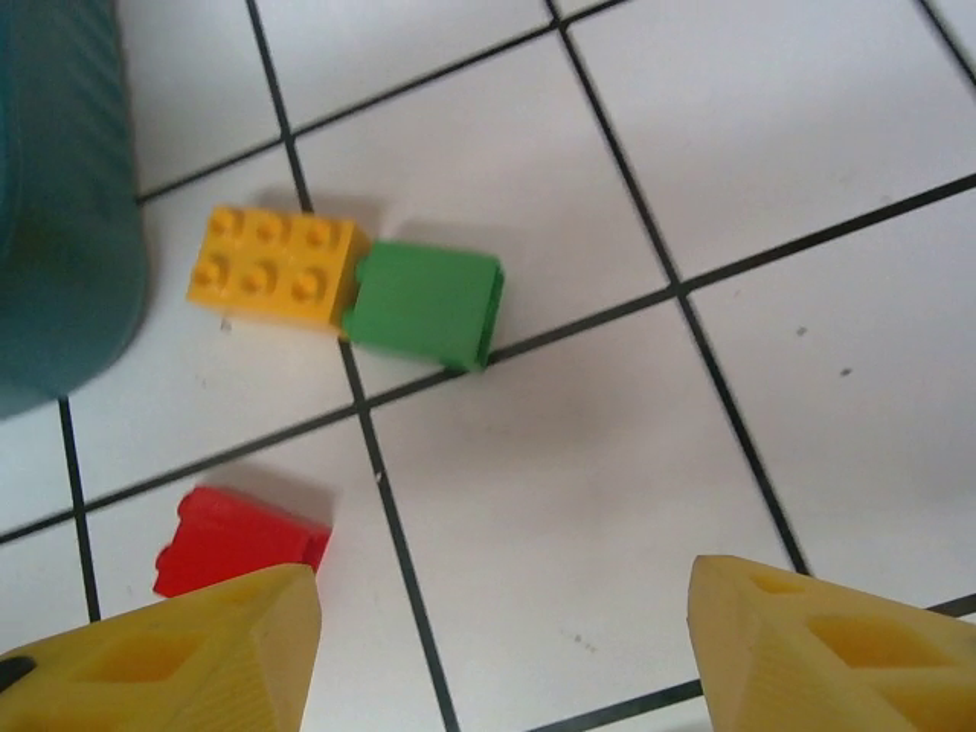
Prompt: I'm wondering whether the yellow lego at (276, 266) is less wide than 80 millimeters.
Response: yes

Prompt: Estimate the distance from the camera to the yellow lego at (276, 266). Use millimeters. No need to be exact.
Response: 175 millimeters

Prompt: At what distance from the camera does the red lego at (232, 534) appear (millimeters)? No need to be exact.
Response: 165 millimeters

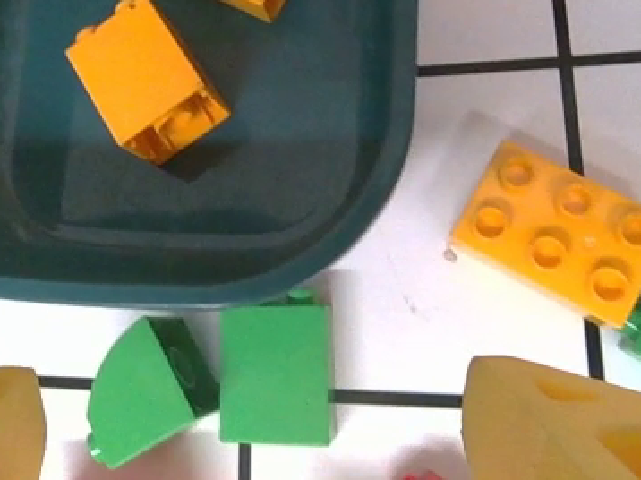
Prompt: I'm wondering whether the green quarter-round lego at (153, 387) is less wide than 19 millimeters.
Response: no

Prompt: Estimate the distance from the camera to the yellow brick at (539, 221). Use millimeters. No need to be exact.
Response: 189 millimeters

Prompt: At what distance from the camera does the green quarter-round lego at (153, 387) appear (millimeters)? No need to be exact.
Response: 195 millimeters

